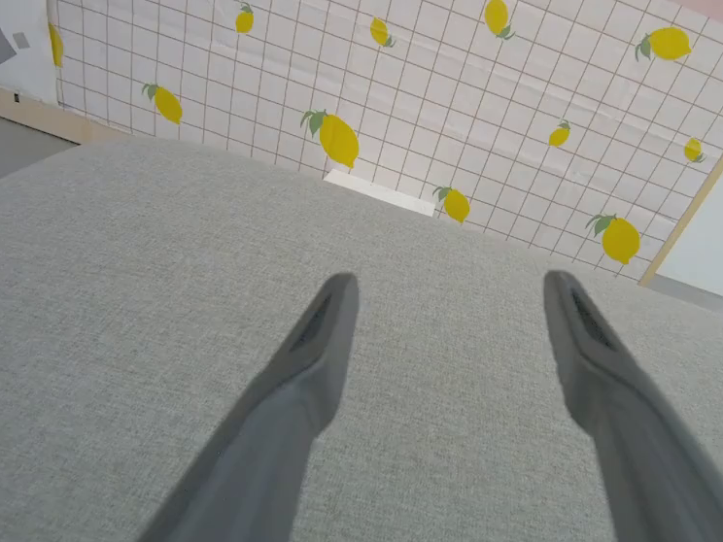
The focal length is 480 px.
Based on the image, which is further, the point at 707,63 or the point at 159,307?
the point at 707,63

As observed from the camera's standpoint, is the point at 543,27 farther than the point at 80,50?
No

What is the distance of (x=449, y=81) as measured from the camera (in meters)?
0.815

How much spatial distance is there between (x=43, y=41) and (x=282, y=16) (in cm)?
49.2

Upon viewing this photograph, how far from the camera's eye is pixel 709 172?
774 mm

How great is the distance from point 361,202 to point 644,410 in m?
0.368

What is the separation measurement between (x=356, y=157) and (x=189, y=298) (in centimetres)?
71.1

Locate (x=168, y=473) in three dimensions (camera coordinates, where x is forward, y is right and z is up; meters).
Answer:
(0.194, -0.073, -0.078)

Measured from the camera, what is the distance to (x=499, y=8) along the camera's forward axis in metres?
0.735

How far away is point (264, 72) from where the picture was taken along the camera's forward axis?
2.923 feet

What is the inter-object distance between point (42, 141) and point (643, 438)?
1.284m

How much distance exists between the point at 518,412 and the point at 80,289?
23.8 centimetres

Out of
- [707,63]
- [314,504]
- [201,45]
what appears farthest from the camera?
[201,45]

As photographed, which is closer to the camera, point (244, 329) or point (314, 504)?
point (314, 504)

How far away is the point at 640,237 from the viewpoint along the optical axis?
0.870 m

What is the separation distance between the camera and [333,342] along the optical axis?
0.091 metres

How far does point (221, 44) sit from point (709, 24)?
83.5cm

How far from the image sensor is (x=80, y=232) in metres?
0.307

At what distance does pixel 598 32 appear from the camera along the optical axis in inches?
28.15

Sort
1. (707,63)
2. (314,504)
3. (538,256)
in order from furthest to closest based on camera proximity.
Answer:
(707,63) → (538,256) → (314,504)

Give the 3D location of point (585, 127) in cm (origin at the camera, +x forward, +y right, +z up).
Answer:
(79.5, 40.0, 25.8)

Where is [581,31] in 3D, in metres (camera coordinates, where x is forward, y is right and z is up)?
(0.720, 0.359, 0.395)

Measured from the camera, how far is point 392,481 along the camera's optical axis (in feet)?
0.667
